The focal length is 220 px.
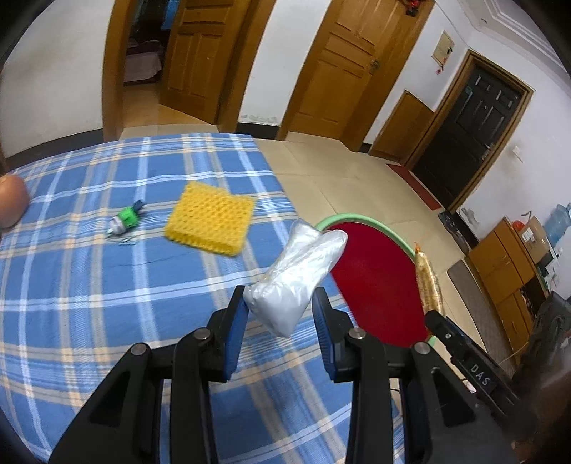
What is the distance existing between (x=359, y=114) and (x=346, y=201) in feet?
3.859

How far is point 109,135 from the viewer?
101.9cm

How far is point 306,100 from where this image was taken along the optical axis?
1.650 metres

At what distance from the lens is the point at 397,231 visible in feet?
4.529

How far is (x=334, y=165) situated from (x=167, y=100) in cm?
167.7

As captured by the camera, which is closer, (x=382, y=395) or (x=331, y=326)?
(x=382, y=395)

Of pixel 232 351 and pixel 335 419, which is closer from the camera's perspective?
pixel 232 351

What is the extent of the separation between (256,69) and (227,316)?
60.58 inches

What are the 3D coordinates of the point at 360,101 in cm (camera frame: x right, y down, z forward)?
(78.1, -136.0, 182.0)

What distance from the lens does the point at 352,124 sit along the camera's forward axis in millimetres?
1996

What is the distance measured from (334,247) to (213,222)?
0.411ft

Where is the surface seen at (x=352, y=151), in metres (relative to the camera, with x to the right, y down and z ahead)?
(0.716, -0.879, 2.079)

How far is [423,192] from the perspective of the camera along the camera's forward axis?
213.6 centimetres

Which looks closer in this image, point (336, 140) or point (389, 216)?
point (389, 216)

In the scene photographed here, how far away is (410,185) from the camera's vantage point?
2.114m

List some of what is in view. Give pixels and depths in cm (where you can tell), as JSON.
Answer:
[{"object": "yellow sponge cloth", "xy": [211, 218], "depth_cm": 20.6}, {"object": "crumpled clear plastic bag", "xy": [299, 273]}, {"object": "blue plaid tablecloth", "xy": [89, 278]}, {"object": "apple", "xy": [11, 205]}, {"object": "red bin", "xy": [375, 282]}, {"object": "small green-and-white bottle", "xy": [125, 220], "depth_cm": 17.0}]

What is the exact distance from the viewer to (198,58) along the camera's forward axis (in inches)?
47.84

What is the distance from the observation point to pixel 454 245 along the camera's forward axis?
162.4 cm
